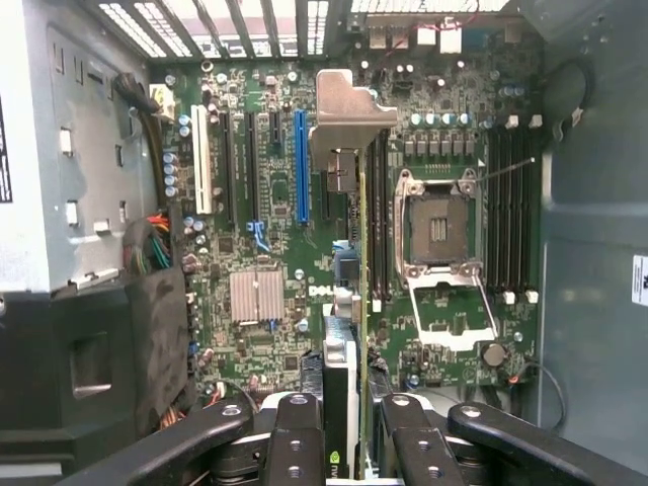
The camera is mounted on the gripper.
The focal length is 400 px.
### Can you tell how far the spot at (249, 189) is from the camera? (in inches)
13.2

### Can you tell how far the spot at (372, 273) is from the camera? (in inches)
13.5

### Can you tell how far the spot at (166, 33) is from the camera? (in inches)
10.7

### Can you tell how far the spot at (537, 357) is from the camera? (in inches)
14.0

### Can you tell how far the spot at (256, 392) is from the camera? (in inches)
13.8

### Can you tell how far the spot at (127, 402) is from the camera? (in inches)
8.9

